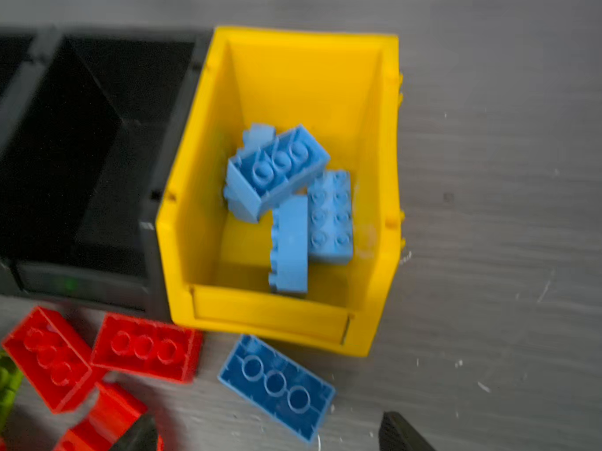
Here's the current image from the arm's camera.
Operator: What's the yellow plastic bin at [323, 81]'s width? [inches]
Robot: 4.7in.
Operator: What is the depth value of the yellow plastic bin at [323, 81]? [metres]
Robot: 0.207m.
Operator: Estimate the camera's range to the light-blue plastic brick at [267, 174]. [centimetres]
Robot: 19.1cm.
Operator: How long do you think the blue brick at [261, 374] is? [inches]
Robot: 2.5in.
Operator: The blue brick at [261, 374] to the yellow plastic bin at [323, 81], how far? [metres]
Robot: 0.188m.
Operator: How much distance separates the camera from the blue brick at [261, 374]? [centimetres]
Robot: 17.8cm.
